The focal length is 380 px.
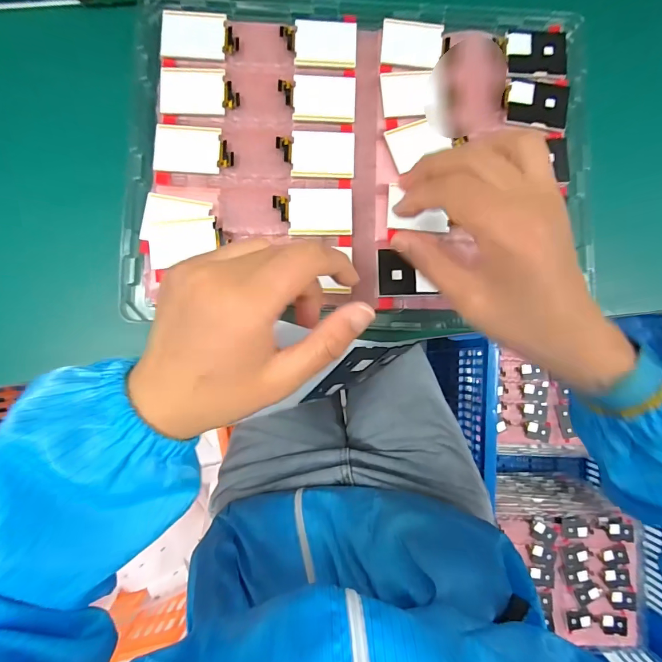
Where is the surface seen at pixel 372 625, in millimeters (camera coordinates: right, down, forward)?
(23, 166, 208)

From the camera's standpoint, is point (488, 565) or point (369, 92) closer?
point (369, 92)

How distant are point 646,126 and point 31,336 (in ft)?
5.81

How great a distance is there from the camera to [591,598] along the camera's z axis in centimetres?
69.5

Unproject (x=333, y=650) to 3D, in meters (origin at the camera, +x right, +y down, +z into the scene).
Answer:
(0.001, 0.169, 0.197)

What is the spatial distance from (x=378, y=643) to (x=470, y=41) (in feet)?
1.35

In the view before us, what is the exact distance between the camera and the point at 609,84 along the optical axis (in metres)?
0.85

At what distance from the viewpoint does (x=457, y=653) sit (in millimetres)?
199

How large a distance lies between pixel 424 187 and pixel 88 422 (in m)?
0.21

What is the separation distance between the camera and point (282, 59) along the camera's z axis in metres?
0.29

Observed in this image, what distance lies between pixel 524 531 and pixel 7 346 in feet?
4.85

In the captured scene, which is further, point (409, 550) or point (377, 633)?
point (409, 550)

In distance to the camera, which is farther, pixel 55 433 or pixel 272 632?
pixel 272 632

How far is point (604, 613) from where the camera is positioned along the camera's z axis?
688mm

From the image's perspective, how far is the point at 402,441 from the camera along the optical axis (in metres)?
0.47

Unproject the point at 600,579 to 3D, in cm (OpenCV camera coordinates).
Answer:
(50.7, 46.8, 69.7)

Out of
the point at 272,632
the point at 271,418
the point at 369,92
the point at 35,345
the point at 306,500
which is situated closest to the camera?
the point at 272,632

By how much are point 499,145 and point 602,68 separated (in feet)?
3.10

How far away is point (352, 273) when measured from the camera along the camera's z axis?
0.21 meters

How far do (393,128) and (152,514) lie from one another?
30.8cm

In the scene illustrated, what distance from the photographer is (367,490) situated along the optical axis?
1.301ft

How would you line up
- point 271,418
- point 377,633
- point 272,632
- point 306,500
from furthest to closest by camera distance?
point 271,418 > point 306,500 > point 272,632 > point 377,633

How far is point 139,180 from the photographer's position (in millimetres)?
289
